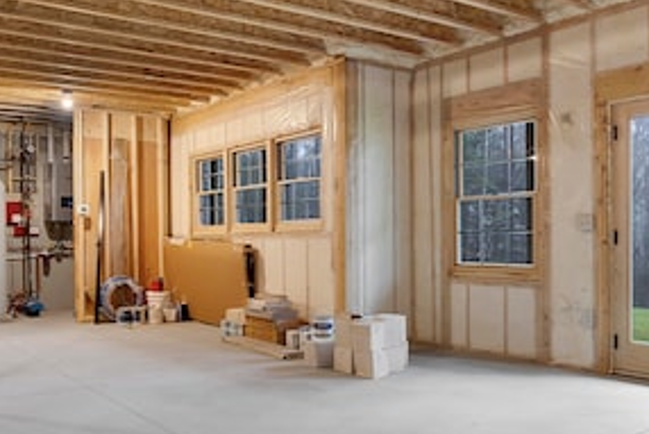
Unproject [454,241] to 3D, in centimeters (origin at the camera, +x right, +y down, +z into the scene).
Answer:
(126, 26, 657)

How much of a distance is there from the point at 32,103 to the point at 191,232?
2831 mm

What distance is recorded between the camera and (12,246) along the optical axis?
31.9ft

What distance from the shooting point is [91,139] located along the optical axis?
8932 millimetres

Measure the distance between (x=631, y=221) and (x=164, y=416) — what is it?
3.91m

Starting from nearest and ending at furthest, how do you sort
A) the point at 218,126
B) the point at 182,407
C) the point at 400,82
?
1. the point at 182,407
2. the point at 400,82
3. the point at 218,126

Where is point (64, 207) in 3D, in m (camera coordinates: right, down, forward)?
(-4.35, -0.14, 10.22)

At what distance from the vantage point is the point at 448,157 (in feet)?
21.7

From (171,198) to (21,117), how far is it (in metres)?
2.74

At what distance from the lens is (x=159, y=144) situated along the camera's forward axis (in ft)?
31.1

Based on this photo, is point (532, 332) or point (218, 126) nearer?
point (532, 332)

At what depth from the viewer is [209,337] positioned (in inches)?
283

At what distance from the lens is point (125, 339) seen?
7.00m

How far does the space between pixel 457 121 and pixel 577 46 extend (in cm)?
127

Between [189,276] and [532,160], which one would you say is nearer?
[532,160]

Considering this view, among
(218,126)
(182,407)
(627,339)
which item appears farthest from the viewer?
(218,126)

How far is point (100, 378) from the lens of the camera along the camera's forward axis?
195 inches

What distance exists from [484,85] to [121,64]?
3765mm

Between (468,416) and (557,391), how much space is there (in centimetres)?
106

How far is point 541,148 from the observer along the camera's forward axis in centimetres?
592

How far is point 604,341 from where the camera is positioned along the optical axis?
5440mm

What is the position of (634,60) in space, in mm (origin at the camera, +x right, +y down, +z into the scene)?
(2383, -1211, 5371)

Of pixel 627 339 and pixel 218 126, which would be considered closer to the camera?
pixel 627 339
